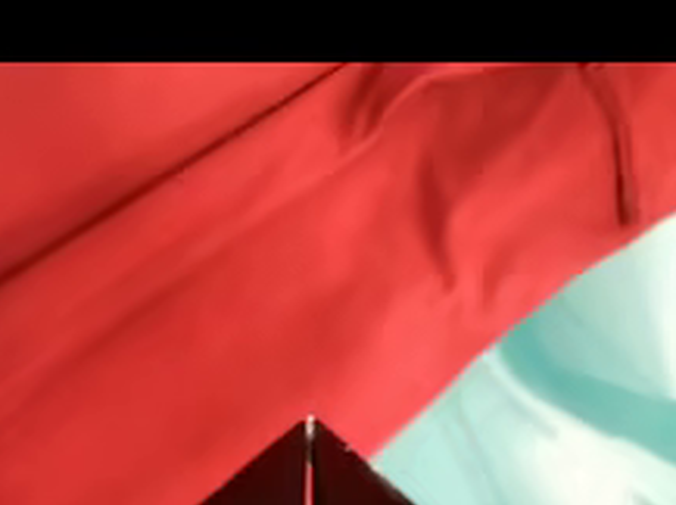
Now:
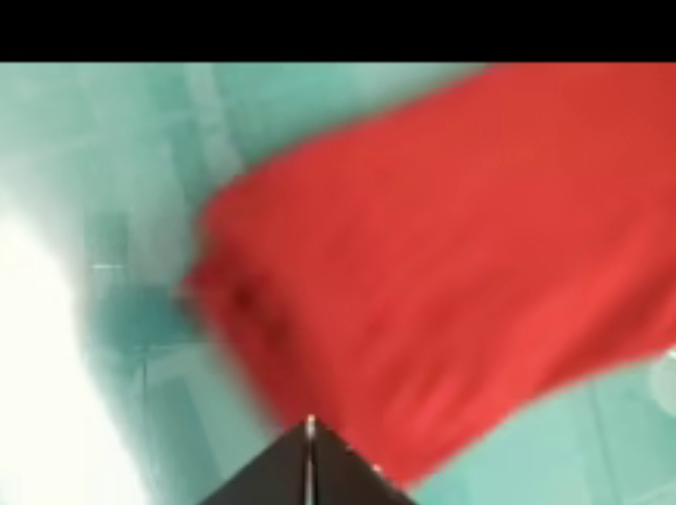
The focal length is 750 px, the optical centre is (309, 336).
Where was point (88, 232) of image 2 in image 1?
out of view
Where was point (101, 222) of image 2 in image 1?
out of view
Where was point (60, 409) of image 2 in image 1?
out of view
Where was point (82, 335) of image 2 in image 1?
out of view
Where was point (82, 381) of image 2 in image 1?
out of view
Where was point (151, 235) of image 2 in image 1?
out of view
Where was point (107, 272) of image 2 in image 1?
out of view
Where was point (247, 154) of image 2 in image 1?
out of view
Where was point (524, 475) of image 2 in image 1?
out of view
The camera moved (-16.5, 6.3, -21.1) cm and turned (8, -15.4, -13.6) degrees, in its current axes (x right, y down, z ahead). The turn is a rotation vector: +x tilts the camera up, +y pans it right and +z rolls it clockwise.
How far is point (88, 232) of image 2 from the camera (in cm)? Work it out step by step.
Same point in image 1: out of view, so can't triangulate
Depth by eye ≈ 39.8 cm
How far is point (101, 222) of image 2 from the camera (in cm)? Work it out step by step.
Same point in image 1: out of view, so can't triangulate
Depth by eye ≈ 39.9 cm
